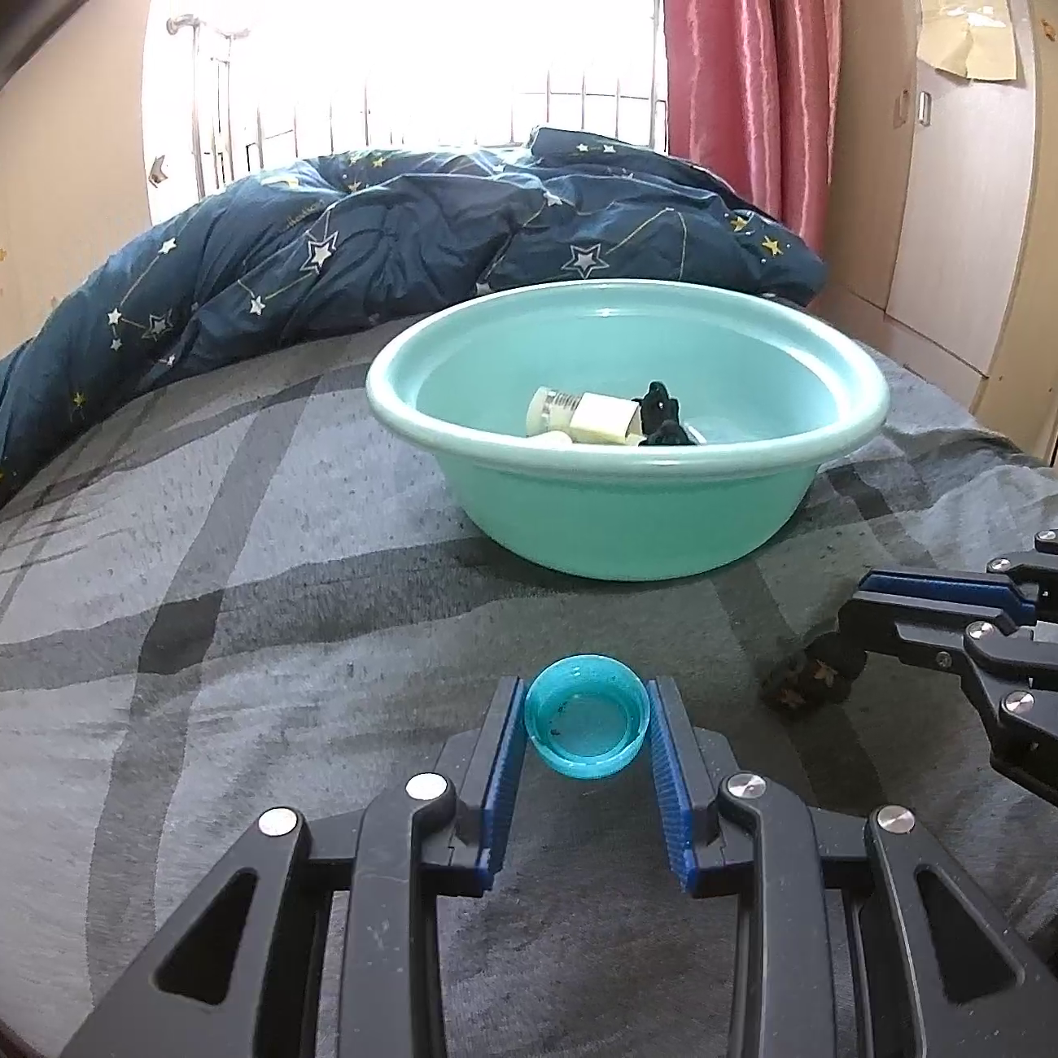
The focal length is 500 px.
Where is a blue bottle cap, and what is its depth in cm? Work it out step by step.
Pixel: (586, 717)
Edges: (588, 654), (588, 780)
Span in pixels = 780 - 654 = 126 px
Real span ≈ 3.1 cm
Depth = focal length · real span / span in pixels = 500 · 3.1 / 126 = 12.3 cm
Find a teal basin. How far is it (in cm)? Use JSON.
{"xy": [614, 530], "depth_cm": 19.7}
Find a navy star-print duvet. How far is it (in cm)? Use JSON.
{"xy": [396, 243], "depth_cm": 51.1}
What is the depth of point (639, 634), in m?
0.21
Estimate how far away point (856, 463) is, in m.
0.31
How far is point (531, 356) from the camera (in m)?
0.34
